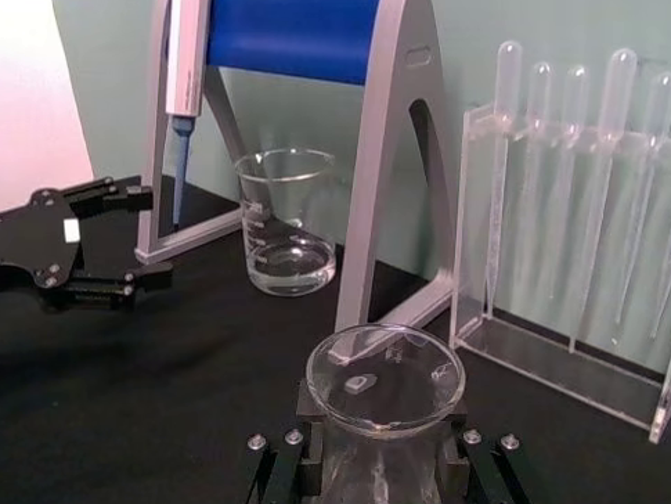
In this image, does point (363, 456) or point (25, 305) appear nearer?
point (363, 456)

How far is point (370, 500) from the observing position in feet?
0.467

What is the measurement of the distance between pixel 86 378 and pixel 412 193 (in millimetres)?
311

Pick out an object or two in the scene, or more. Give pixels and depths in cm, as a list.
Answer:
- pipette (187, 56): 45.9 cm

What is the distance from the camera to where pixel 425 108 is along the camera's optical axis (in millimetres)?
379

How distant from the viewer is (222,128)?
1.977 ft

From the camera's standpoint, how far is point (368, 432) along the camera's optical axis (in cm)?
13.7

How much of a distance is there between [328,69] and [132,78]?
0.544 m

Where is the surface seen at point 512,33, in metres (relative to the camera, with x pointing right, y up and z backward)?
(0.128, 0.158, -0.382)

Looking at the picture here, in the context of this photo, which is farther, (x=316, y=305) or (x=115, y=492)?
(x=316, y=305)

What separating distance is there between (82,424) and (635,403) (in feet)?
1.229

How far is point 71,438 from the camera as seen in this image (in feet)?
1.201

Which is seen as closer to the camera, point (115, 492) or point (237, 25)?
point (115, 492)

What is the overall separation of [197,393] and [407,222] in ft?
0.810

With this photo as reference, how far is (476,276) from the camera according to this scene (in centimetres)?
43.0

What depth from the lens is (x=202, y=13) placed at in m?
0.450

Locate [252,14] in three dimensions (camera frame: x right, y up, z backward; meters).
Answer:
(-0.067, 0.191, -0.430)

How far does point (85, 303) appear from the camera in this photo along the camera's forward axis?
1.098ft
